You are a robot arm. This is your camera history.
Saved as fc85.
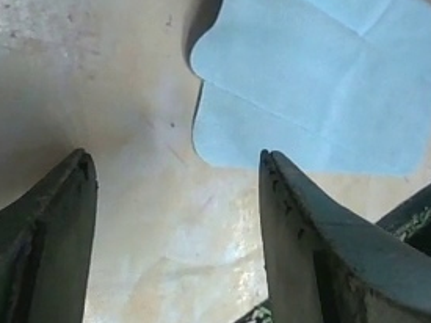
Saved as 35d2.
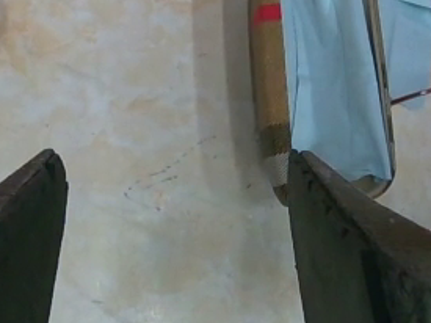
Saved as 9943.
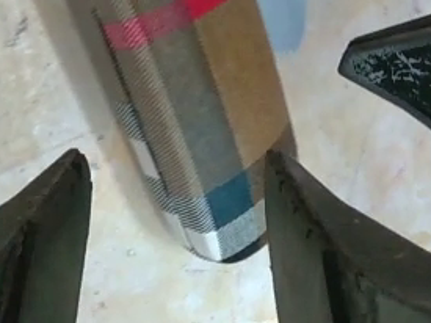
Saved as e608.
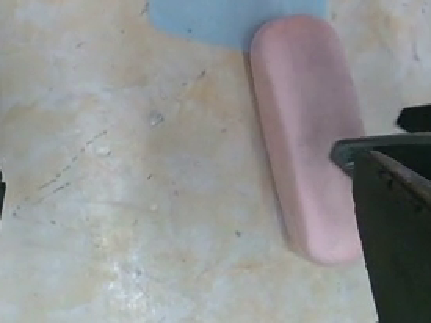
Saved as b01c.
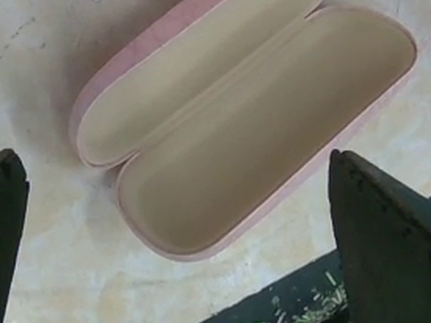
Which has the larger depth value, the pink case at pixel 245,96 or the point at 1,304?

the pink case at pixel 245,96

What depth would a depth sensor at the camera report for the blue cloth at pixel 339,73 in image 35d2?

38.3 cm

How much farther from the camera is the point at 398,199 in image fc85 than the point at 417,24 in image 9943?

5.2 cm

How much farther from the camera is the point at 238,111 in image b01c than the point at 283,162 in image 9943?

16.1 cm

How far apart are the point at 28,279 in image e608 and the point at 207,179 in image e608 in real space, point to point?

12.0 cm

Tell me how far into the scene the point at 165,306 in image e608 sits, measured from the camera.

36.3 cm

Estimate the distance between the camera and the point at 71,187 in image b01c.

27.3 cm

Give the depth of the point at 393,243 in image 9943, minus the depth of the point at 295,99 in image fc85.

-10.6 cm

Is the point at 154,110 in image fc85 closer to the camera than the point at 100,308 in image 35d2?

yes

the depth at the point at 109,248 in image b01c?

28.3 cm

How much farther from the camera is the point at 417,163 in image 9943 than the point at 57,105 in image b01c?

10.0 cm

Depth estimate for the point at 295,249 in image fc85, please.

10.7 cm

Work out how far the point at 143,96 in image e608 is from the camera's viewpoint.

35.7 cm

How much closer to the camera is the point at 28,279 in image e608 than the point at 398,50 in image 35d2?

13.2 cm

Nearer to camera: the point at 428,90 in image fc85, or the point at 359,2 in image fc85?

the point at 359,2 in image fc85

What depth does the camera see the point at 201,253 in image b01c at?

24.8 cm

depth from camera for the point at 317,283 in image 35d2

12.2 cm

